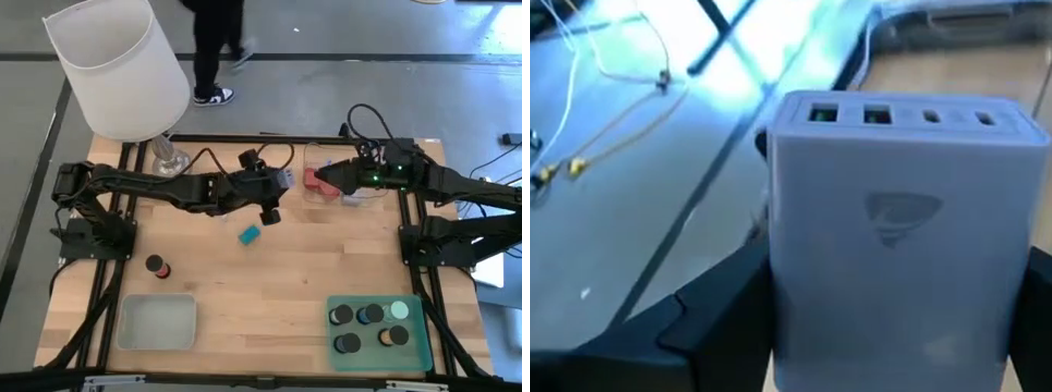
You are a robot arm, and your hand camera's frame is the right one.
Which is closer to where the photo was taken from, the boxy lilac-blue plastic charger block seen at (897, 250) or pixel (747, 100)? The boxy lilac-blue plastic charger block seen at (897, 250)
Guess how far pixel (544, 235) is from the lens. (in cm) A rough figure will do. 242 centimeters
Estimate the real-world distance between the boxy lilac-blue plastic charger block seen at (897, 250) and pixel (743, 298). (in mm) 27 millimeters
